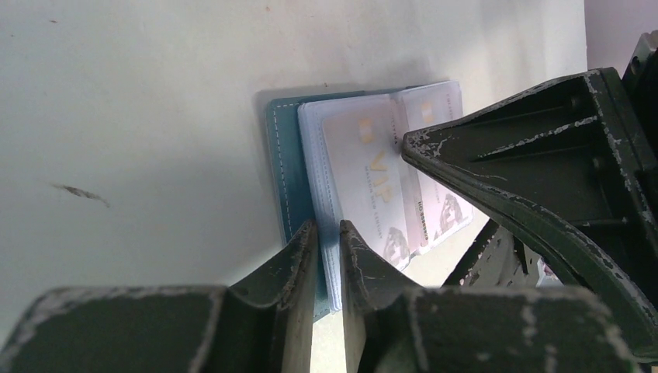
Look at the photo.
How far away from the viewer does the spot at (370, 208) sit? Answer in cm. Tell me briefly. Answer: Around 16.4 centimetres.
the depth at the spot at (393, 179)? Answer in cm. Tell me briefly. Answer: Its depth is about 17.4 centimetres.
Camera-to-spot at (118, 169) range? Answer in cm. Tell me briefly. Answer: I'd say 10.4 centimetres.
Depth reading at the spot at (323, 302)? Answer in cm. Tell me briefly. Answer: It's 15.7 centimetres away.
